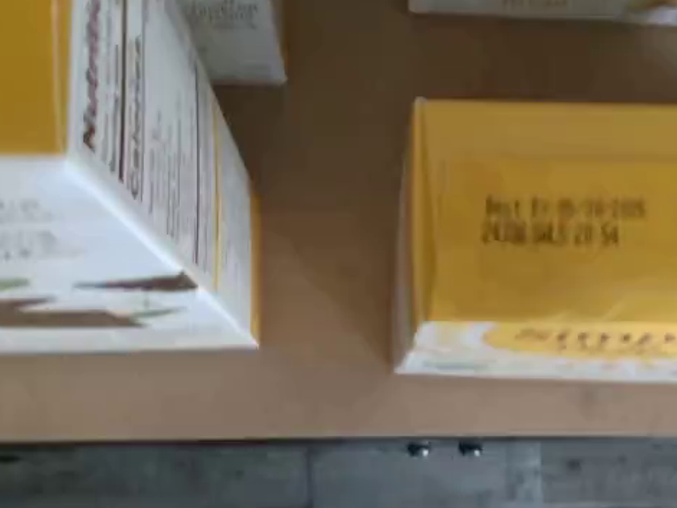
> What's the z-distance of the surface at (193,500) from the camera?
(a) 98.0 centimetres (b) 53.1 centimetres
a
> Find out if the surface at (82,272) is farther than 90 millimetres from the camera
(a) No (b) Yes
b
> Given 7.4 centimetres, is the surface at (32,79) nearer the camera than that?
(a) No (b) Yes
a
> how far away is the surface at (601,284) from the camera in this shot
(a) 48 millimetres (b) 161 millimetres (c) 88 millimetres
b
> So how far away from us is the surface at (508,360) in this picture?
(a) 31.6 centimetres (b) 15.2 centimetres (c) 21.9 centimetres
c
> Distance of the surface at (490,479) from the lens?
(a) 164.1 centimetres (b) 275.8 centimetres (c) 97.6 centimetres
c
